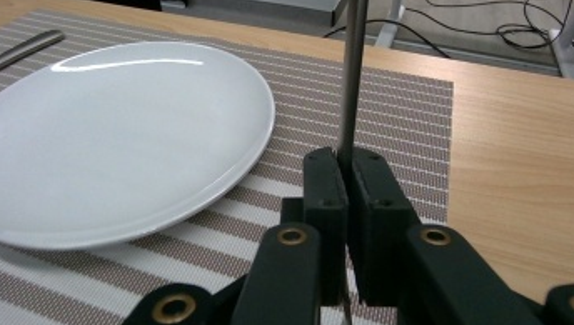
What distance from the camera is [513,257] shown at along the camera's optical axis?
0.188 metres

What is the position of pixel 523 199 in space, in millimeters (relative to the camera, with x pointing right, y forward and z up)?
(145, 214, -23)

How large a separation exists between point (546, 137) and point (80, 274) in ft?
1.012

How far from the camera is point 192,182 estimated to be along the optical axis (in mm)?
226

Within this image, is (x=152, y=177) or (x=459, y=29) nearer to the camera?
(x=152, y=177)

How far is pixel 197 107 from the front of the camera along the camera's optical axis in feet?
0.912

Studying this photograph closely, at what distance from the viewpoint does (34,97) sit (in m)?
0.279

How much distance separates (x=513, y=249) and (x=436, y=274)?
16.7 cm

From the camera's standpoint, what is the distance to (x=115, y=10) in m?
0.408

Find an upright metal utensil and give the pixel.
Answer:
(356, 50)

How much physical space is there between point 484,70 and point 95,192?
0.319 m

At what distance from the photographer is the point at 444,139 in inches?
9.90

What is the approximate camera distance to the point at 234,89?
0.932ft

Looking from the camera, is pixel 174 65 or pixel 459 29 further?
pixel 459 29

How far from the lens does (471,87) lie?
0.964ft

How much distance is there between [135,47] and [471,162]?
0.281m

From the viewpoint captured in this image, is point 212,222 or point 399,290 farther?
point 212,222

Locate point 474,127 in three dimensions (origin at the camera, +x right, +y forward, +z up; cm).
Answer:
(13.9, 26.0, 2.6)
